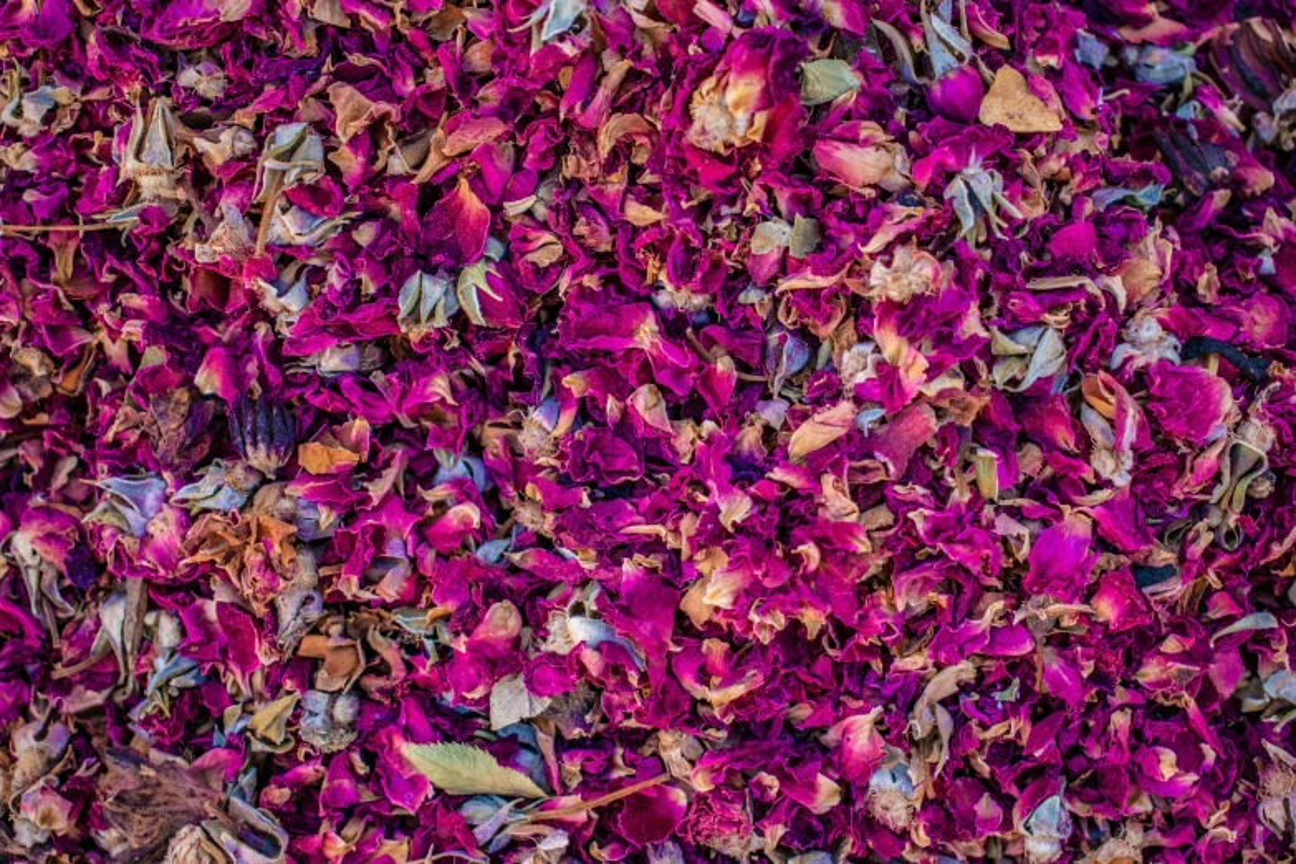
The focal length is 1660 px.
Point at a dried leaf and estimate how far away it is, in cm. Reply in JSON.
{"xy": [469, 772], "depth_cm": 33.1}
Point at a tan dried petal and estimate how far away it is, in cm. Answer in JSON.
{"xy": [1017, 105], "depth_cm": 32.7}
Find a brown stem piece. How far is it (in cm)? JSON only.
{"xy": [596, 801], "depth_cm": 33.1}
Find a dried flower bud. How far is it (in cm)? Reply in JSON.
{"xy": [262, 432], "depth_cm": 33.2}
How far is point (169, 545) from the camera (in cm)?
33.3
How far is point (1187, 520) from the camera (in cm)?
33.9
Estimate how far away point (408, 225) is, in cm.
32.4
